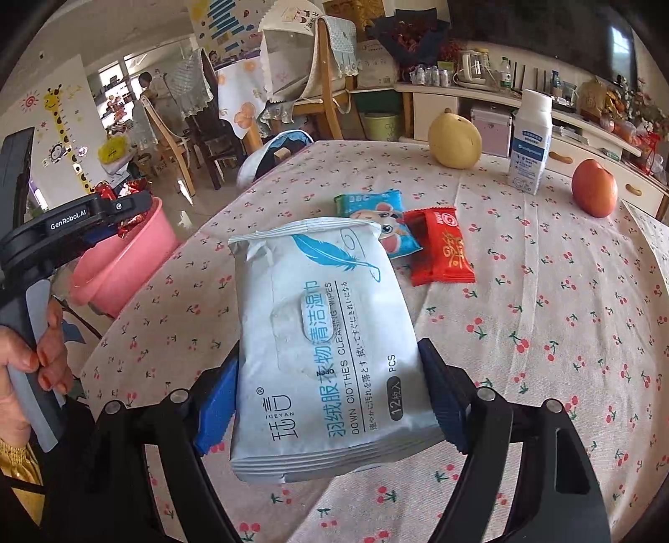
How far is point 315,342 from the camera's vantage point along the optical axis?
10.0cm

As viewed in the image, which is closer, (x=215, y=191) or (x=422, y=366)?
(x=422, y=366)

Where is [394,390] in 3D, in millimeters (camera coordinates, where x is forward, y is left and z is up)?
(89, -22, -43)

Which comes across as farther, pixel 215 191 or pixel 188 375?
pixel 215 191

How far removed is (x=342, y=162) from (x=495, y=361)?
1.131ft

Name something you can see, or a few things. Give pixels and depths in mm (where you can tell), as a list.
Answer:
- blue snack packet [376, 217]
- white bottle [529, 141]: 209 mm
- red apple [593, 188]
- red snack packet [439, 250]: 192 mm
- yellow pear [453, 141]: 280 mm

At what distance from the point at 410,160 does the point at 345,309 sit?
12.72 inches

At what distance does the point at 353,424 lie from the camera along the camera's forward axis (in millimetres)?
81

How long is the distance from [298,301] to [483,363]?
0.124 meters

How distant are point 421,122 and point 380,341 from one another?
4.690 ft

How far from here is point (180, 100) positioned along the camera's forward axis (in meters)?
1.025

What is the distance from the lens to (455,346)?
153mm

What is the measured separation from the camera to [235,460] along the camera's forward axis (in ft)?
0.230

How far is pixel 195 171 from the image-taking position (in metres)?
2.099

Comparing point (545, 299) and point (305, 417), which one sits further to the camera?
point (545, 299)

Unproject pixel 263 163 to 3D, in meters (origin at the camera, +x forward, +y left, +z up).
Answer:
(0.487, 0.153, 0.237)

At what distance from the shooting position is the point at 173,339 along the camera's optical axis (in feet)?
0.650

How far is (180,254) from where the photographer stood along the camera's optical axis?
0.289 metres
